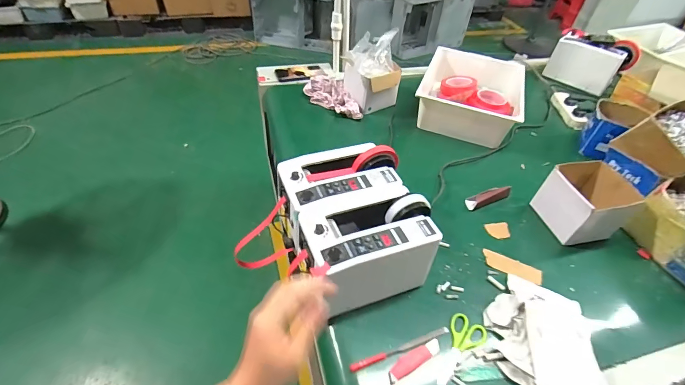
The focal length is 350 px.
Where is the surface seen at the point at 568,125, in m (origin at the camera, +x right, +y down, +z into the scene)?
(0.708, -0.211, 1.103)

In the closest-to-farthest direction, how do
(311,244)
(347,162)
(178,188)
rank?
(311,244) → (347,162) → (178,188)

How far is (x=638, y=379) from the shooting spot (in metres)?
0.56

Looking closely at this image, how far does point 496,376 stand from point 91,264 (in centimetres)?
154.8

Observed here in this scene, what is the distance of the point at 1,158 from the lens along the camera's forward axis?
1966 mm

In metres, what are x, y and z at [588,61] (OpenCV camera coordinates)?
(0.862, -0.460, 1.229)

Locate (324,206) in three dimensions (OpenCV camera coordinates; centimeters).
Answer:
(-3.1, 2.4, 59.8)

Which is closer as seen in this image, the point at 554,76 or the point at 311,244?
the point at 311,244

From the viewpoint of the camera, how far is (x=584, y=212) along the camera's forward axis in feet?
2.26

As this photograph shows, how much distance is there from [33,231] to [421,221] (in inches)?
63.70

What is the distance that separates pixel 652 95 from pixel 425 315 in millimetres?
1011

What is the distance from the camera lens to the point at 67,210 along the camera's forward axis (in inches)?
59.57

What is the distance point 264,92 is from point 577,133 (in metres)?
1.00

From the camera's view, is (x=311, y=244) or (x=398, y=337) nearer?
(x=311, y=244)

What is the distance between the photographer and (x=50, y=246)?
4.652 feet

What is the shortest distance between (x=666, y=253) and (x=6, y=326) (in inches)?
79.48

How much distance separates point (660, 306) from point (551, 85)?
789 millimetres

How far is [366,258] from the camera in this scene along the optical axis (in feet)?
1.75

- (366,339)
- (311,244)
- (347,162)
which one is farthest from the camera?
(347,162)

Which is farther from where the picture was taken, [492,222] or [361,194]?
[492,222]

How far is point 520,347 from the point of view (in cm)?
56.6

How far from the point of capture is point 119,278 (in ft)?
4.77

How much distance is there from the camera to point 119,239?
1517mm
